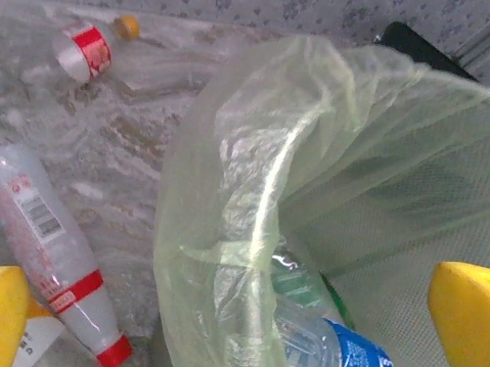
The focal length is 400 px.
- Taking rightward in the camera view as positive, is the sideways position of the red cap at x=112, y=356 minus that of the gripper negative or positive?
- Negative
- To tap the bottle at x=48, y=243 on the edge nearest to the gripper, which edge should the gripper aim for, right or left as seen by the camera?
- Right
